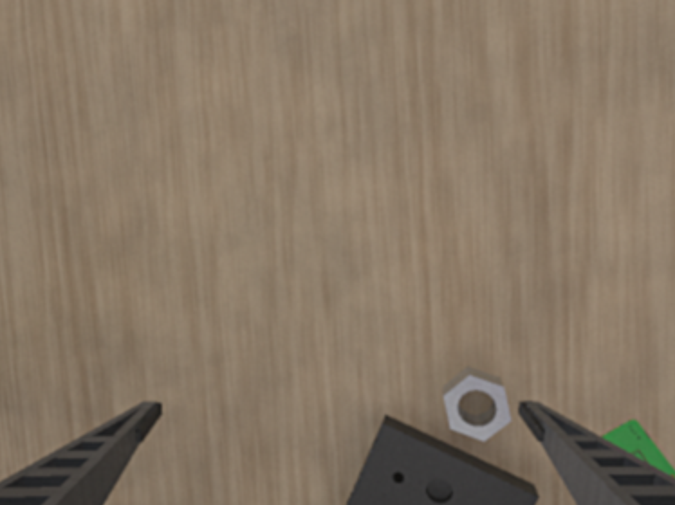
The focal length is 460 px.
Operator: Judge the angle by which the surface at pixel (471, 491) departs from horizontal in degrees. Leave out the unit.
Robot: 0
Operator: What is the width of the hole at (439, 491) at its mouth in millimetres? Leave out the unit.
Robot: 18
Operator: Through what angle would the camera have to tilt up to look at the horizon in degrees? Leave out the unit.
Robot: 77
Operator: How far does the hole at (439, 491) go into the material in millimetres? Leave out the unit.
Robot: 6
